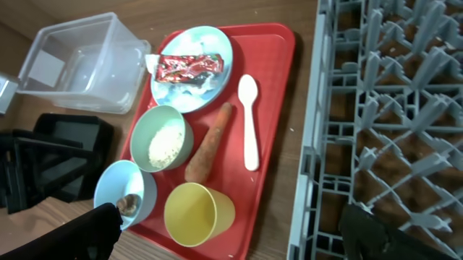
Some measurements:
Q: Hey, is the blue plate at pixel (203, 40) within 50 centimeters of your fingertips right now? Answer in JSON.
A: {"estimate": true}
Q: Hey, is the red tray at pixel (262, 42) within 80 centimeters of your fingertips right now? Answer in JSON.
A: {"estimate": true}
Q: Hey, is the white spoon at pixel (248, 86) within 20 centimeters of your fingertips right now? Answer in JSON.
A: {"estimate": false}
